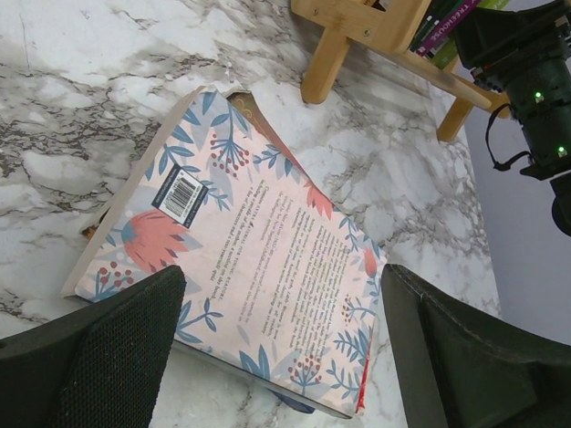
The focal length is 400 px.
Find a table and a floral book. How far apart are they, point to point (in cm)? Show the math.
Table: at (20, 146), depth ≈ 21.2 cm
Floral book: at (266, 265), depth ≈ 23.7 cm
Gap in the image plane ≈ 14.7 cm
Depth gap = 23.7 - 21.2 = 2.5 cm
Distance = sqrt(gap in the image plane^2 + depth gap^2) = sqrt(14.7^2 + 2.5^2) = 14.9 cm
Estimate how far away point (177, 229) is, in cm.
19.9
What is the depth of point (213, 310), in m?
0.207
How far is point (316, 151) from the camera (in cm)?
40.7
